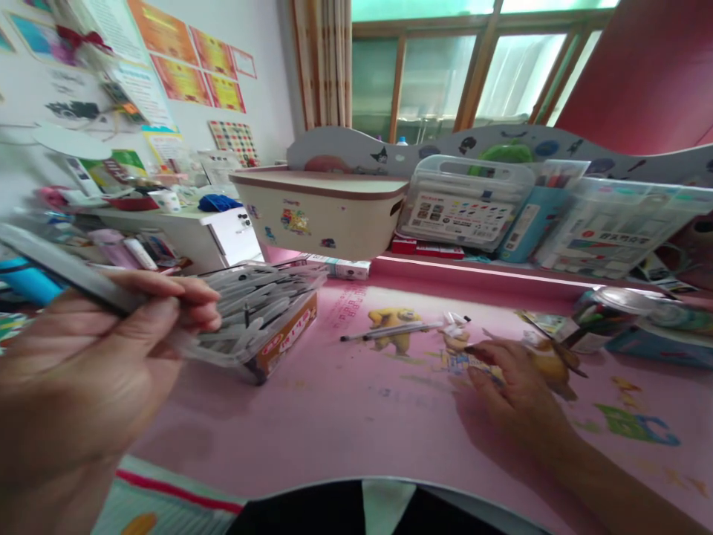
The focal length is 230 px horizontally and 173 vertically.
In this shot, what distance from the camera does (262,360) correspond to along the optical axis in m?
0.280

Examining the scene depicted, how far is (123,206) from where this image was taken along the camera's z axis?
825 mm

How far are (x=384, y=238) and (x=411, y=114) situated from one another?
241.8 cm

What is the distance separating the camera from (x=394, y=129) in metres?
2.058

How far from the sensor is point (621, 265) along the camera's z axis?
0.286m

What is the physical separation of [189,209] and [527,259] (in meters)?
1.084

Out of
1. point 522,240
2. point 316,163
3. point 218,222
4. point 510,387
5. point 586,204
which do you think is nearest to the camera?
point 510,387

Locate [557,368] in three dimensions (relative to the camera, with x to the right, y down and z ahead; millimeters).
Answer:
(299, 199, 326)

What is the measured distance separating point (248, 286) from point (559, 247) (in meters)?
0.415

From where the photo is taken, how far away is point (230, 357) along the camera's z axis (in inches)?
9.04

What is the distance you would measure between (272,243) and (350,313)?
215 millimetres

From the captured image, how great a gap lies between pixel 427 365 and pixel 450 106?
269.9 cm

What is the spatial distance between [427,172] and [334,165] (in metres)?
0.189

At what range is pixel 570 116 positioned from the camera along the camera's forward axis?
4.977 feet

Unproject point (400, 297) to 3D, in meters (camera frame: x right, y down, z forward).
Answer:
(0.095, 0.084, 0.485)

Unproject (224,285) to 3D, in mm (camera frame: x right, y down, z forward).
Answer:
(-155, 29, 286)

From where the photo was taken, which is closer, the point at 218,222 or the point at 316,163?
the point at 316,163

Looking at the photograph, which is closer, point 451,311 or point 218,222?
point 451,311

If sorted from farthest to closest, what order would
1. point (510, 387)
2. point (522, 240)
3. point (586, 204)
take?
point (522, 240) > point (586, 204) > point (510, 387)

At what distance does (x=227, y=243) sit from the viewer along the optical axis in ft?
3.053

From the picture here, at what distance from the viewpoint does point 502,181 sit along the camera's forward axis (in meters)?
0.302

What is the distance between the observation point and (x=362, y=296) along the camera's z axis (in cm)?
48.8

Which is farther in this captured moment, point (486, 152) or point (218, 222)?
point (218, 222)
